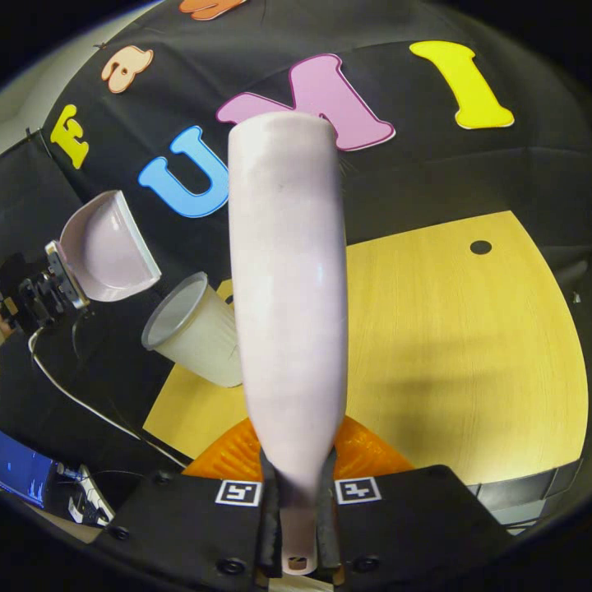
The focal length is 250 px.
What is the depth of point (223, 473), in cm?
7.5
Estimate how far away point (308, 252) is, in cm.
7.6
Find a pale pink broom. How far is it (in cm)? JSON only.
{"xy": [291, 288], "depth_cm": 7.7}
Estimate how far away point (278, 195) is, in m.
0.07
